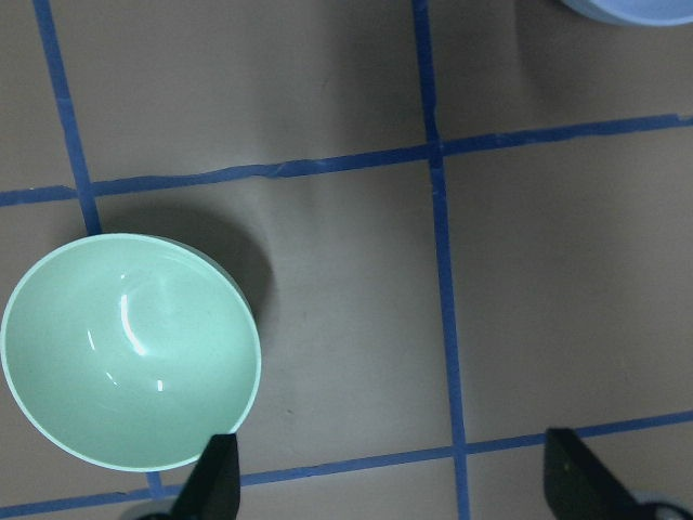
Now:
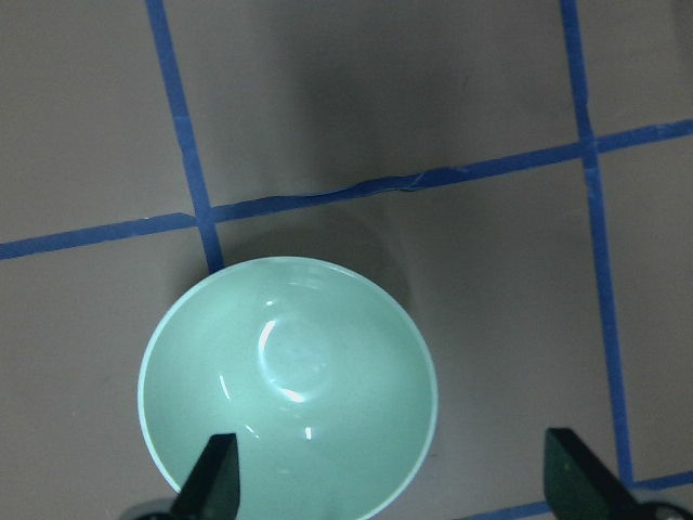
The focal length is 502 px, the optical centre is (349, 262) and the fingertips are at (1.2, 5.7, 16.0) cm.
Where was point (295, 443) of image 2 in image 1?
[147, 392]
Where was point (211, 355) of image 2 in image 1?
[80, 312]
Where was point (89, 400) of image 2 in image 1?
out of view
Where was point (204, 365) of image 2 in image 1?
[72, 320]
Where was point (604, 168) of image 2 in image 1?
[448, 169]
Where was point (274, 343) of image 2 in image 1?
[135, 308]
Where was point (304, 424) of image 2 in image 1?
[157, 377]
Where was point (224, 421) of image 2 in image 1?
[88, 369]
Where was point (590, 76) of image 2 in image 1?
[439, 85]
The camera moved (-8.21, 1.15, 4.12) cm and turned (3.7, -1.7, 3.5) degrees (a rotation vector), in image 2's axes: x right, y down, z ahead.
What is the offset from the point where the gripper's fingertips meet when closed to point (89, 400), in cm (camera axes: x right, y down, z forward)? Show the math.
Same point in image 1: out of view, so can't triangulate
Estimated depth ≈ 31.7 cm
Right of the camera = (x - centre x) * depth / focal length = (89 - 349) * 31.7 / 502 = -16.4 cm
Down from the camera = (y - centre y) * depth / focal length = (400 - 262) * 31.7 / 502 = 8.7 cm
From the fingertips = (right, down, depth) - fingertips = (-16.4, 8.7, 31.7) - (1.2, 5.7, 16.0) = (-17.6, 3.0, 15.7) cm
Between the fingers? no
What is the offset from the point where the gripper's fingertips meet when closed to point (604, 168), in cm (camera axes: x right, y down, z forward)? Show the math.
Same point in image 1: (448, 169)
Lens distortion: small
With the camera's turn undone = (448, 169) rotated by (-3.7, 1.7, -3.5) degrees = (458, 195)
Shift in x = 458 - 604 = -146 px
Pixels from centre = 458 - 349 = 109 px
Depth = (focal length * move right - pixels from centre * move ahead) / shift = (502 * (-8.21) - 109 * 4.12) / (-146) = (-4121.42 - 449.08) / (-146) = -4570.5 / (-146) = 31.3 cm
Right of the camera = (x - centre x) * depth / focal length = (604 - 349) * 31.3 / 502 = 15.9 cm
Down from the camera = (y - centre y) * depth / focal length = (168 - 262) * 31.3 / 502 = -5.9 cm
From the fingertips = (right, down, depth) - fingertips = (15.9, -5.9, 31.3) - (1.2, 5.7, 16.0) = (14.7, -11.6, 15.3) cm
Between the fingers? no
